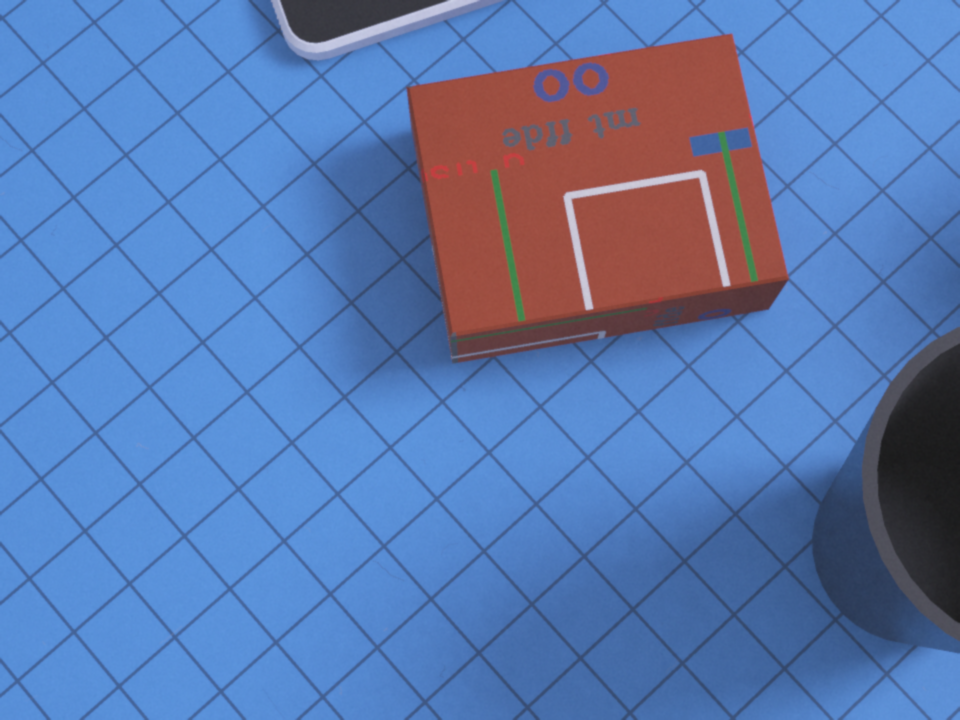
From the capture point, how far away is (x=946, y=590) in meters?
0.40

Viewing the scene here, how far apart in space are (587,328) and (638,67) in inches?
2.69

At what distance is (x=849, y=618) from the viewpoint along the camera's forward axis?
1.317ft

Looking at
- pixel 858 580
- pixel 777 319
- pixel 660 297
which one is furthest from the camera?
pixel 777 319

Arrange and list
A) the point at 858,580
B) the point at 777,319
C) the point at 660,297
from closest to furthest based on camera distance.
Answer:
the point at 858,580
the point at 660,297
the point at 777,319

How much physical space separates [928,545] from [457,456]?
12.3 cm

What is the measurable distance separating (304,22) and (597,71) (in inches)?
3.34

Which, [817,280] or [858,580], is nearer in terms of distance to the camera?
[858,580]

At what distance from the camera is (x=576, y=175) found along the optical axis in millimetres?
400

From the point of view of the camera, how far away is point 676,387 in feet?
1.37

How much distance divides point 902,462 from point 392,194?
0.15 meters

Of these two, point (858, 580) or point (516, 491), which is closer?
point (858, 580)

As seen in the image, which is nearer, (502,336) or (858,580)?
(858,580)

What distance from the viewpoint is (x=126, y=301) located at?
42.4cm

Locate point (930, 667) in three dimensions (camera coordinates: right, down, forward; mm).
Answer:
(114, 78, 401)

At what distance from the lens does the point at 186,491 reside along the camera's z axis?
1.353ft

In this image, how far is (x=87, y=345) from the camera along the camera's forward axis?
422mm

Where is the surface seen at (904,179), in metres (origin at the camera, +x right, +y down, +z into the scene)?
(0.116, -0.049, 0.432)

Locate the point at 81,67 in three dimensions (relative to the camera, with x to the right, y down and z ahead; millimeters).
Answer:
(-111, -81, 440)

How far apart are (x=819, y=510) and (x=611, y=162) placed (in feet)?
0.34

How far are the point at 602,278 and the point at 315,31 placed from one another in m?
0.11

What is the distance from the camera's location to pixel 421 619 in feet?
1.33

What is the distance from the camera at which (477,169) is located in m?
0.40
